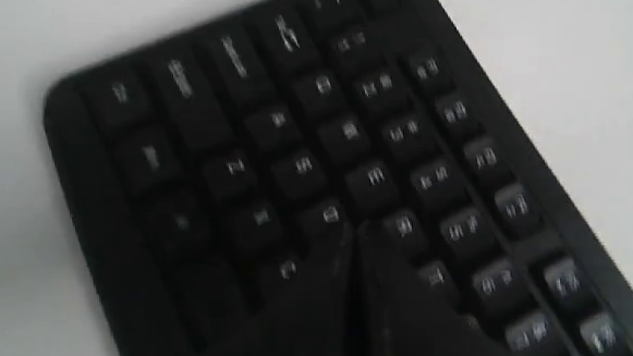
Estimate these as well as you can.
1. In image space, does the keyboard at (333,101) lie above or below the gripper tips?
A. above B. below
A.
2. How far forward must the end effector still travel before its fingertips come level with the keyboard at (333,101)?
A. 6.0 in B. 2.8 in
B.
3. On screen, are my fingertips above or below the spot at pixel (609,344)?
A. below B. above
B.
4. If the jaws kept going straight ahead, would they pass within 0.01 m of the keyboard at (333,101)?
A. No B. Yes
A.
